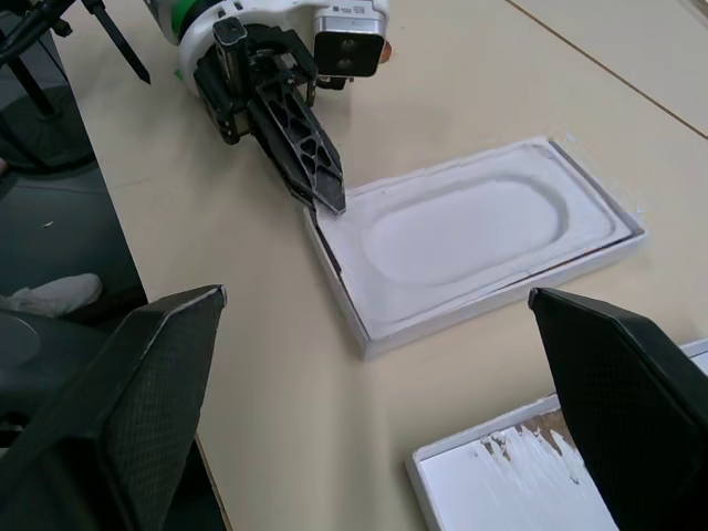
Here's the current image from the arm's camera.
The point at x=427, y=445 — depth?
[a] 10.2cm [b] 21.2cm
b

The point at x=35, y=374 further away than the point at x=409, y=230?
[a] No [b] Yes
b

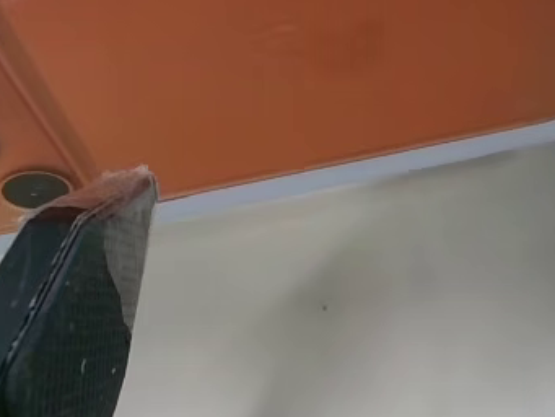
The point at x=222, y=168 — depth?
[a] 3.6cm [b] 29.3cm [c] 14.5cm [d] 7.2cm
c

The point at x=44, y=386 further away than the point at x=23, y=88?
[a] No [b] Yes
a

